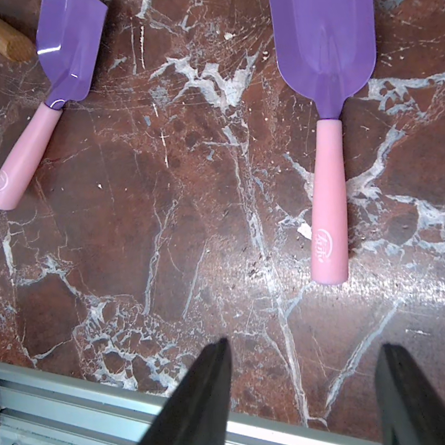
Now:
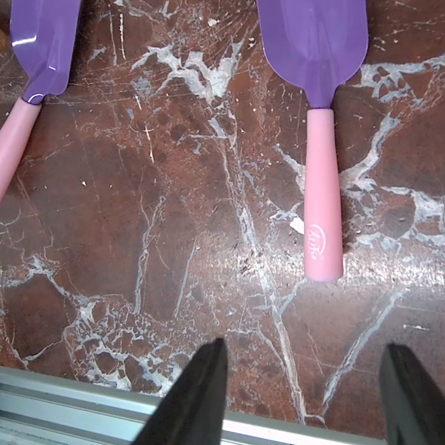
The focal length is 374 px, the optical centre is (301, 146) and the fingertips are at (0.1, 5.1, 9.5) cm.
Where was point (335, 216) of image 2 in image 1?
[341, 221]
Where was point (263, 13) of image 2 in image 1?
[277, 28]
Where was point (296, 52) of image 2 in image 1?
[308, 66]
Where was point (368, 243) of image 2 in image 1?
[373, 249]
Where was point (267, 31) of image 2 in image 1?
[280, 45]
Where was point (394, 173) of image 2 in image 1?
[399, 182]
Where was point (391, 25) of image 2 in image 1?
[398, 43]
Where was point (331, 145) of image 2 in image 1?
[339, 154]
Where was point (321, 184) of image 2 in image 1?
[328, 190]
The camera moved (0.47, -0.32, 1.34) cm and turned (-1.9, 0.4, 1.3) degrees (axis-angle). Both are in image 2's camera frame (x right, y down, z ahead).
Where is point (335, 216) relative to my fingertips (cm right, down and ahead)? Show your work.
Match in image 1: (341, 221)
Lens distortion: small
With the camera's turn undone = (341, 221) rotated by (1.9, -0.4, -1.3) degrees = (340, 207)
Disparity in y = 207 - 216 = -9 px, too small to triangulate
Depth: about 23.7 cm
Right of the camera: about 2.1 cm
Down from the camera: about 4.1 cm
From the fingertips = (right, down, depth) - fingertips = (2.1, 4.1, 23.7) - (0.1, 5.1, 9.5) = (2.0, -1.0, 14.2) cm
Would closing now pinch that exact spot? no
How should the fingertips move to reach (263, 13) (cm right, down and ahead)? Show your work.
Match in image 1: (277, 28)
Lens distortion: small
With the camera's turn undone = (277, 28) rotated by (1.9, -0.4, -1.3) degrees = (271, 15)
Disparity in x = 271 - 263 = 8 px, too small to triangulate
Depth: about 23.7 cm
Right of the camera: about -2.4 cm
Down from the camera: about -7.9 cm
From the fingertips = (right, down, depth) - fingertips = (-2.4, -7.9, 23.7) - (0.1, 5.1, 9.5) = (-2.5, -13.0, 14.2) cm
Would closing now pinch that exact spot? no
